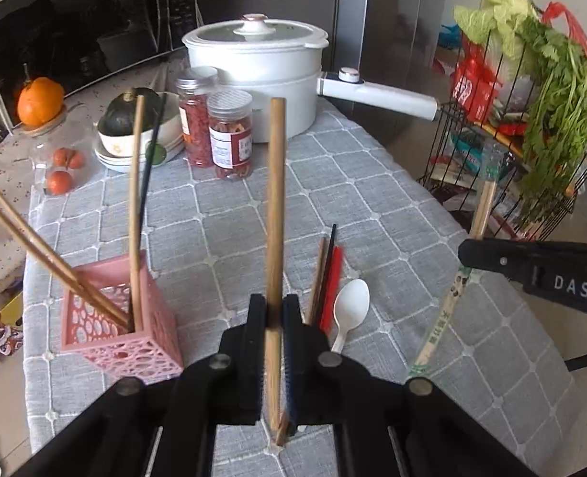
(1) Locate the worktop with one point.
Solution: (382, 197)
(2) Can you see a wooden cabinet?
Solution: No.
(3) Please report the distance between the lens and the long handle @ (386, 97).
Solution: About 42.4 centimeters from the camera.
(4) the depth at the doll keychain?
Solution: I don't see a doll keychain.
